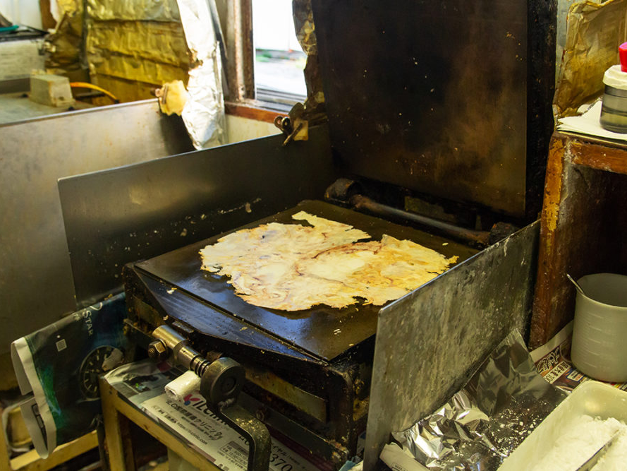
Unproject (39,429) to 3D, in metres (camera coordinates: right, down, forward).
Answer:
(-0.64, 0.45, 1.37)

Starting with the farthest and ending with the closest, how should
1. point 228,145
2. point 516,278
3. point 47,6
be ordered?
1. point 47,6
2. point 228,145
3. point 516,278

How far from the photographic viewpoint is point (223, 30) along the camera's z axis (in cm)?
243

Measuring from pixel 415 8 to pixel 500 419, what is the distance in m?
0.90

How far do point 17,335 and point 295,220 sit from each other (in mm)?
1146

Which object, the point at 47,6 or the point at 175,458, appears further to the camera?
the point at 47,6

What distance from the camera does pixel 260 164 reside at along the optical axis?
5.48 feet

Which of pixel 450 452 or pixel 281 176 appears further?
pixel 281 176

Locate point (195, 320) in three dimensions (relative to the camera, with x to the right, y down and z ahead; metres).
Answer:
(-0.23, 0.17, 1.14)

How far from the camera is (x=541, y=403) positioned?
1147 mm

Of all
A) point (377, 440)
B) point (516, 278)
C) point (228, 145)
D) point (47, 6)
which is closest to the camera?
point (377, 440)

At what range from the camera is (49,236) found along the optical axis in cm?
206

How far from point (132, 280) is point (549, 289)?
91cm

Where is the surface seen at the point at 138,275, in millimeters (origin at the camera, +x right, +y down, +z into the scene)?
(-390, 90, 1313)

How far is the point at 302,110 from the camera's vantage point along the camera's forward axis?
176cm

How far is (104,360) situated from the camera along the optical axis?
144 centimetres

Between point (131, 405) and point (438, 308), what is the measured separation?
2.41 ft

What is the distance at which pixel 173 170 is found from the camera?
1.48 m

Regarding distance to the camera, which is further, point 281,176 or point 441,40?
point 281,176

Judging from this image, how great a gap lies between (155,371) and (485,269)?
0.82m

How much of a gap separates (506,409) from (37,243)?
163cm

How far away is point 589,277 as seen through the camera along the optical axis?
132cm

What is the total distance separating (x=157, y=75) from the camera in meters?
2.62
